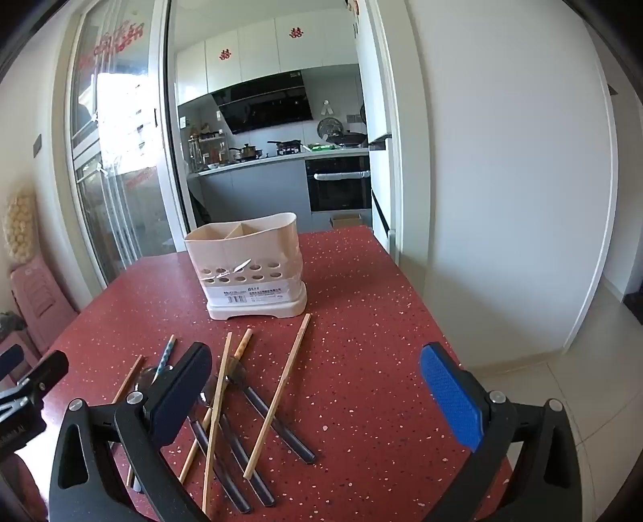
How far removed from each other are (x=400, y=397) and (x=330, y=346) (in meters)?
0.10

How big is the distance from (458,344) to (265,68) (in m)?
2.35

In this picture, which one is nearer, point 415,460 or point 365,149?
point 415,460

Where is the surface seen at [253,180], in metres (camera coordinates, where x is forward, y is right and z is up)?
(1.955, -0.521, 0.796)

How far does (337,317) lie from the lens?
1.019 ft

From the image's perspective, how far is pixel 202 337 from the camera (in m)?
0.30

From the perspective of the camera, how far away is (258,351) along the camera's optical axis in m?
0.27

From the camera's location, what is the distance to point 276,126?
2.13m

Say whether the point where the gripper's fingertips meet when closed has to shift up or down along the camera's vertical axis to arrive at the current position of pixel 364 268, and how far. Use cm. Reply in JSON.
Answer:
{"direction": "up", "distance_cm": 4.8}

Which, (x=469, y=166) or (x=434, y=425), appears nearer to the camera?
(x=434, y=425)

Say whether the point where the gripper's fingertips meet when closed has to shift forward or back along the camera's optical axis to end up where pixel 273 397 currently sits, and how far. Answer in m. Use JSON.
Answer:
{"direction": "forward", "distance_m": 0.080}

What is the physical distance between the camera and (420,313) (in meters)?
0.29

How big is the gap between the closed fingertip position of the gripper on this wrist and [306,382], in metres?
0.12

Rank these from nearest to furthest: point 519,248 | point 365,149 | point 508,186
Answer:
point 508,186, point 519,248, point 365,149

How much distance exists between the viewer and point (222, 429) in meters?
0.17

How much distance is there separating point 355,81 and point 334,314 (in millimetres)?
2435

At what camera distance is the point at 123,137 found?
55.0cm

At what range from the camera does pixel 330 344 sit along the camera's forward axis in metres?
0.27

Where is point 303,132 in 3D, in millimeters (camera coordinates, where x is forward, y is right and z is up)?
(2136, -112, 1393)

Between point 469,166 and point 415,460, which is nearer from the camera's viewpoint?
point 415,460

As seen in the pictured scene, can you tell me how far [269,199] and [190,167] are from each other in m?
0.97

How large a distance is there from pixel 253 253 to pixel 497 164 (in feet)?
1.75

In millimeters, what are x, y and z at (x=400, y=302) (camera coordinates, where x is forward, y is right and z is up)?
(319, 116, -38)

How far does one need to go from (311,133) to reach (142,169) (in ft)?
6.27

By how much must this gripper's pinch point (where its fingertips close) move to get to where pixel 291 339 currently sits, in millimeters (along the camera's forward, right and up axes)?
(154, -29, -40)

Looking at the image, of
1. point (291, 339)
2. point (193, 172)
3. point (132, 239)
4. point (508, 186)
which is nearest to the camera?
point (291, 339)

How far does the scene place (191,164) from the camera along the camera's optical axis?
6.897 ft
